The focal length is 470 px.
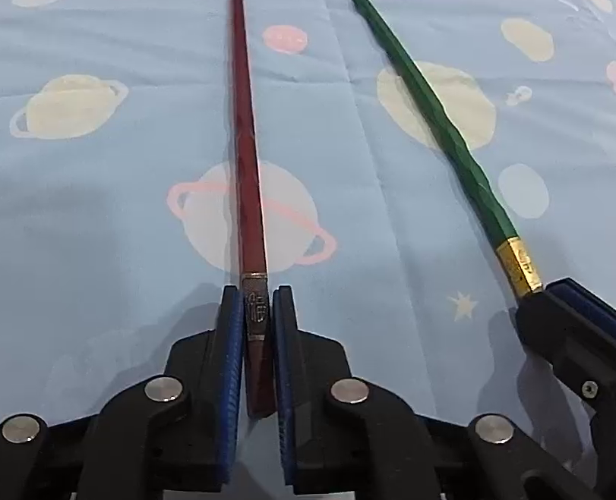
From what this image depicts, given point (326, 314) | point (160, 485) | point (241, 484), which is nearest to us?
point (160, 485)

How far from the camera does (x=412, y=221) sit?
6.12 inches

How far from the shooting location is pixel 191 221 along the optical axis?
0.14 metres

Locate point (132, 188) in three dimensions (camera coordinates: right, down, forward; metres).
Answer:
(-0.056, -0.019, 0.142)

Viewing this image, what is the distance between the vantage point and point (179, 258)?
0.14 m

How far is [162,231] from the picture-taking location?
138mm

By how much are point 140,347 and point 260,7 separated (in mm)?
157

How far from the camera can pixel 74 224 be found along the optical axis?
0.13 metres

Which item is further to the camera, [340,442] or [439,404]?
[439,404]

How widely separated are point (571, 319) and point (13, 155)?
7.49 inches

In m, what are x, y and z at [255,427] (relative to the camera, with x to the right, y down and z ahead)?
(-0.013, 0.048, 0.119)

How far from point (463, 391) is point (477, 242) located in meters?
0.05

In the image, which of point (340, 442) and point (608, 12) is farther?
point (608, 12)

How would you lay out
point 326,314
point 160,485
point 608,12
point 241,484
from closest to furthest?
1. point 160,485
2. point 241,484
3. point 326,314
4. point 608,12

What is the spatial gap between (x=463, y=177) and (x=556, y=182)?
48mm

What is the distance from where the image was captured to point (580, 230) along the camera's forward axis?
16.8cm

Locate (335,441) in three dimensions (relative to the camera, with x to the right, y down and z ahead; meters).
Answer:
(0.005, 0.034, 0.077)

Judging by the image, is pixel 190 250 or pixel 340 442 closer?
pixel 340 442

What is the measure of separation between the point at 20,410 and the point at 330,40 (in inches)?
7.22

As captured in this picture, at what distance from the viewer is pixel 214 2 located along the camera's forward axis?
18.9cm

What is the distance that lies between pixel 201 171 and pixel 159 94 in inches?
1.52

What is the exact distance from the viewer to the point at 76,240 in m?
0.13

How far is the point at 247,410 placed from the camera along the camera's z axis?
0.397 ft
